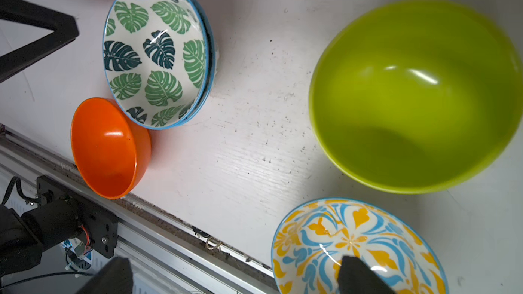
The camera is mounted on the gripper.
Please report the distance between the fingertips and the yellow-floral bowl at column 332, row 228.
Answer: about 17.3 centimetres
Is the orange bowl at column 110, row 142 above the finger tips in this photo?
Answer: yes
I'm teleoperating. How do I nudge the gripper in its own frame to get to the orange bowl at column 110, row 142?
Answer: 15.9 centimetres to the left, 7.1 centimetres down and 21.4 centimetres forward
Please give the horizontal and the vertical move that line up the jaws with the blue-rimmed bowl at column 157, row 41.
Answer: 8.2 centimetres to the left and 4.5 centimetres up
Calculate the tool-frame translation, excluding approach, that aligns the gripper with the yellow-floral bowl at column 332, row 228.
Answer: 9.1 centimetres to the right and 9.7 centimetres down
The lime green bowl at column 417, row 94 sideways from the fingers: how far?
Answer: 13.5 centimetres to the right
